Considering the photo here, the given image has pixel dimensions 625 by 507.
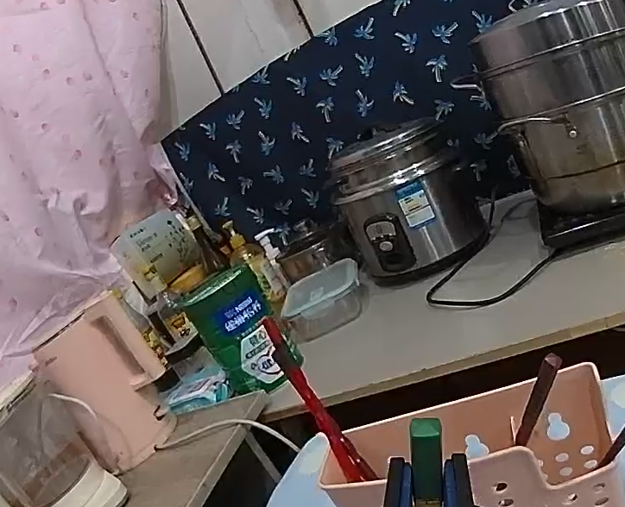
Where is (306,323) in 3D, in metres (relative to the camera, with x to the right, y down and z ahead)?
(-0.010, 0.120, 0.920)

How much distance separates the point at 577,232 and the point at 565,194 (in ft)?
0.210

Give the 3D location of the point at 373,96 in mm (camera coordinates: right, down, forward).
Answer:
(120, -346, 1134)

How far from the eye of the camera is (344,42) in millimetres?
1107

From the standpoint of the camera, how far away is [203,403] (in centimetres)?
84.2

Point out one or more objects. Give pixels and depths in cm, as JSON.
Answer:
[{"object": "back counter", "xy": [598, 298], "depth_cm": 58.3}, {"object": "pink utensil basket", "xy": [564, 497], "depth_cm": 26.5}]

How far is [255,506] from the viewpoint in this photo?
2.689 feet

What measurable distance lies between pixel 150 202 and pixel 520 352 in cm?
102.3

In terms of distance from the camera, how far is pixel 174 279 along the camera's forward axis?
1260 mm

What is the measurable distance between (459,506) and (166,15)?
1.503 m

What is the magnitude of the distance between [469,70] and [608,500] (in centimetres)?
95.4

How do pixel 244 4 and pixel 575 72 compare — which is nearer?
pixel 575 72

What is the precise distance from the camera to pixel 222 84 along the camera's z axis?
53.45 inches

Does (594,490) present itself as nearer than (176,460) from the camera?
Yes

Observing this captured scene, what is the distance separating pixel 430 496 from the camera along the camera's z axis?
0.350 feet

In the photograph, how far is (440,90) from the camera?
107.7cm

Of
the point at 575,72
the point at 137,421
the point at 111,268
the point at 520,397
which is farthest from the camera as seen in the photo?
the point at 111,268

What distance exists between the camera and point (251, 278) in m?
0.824
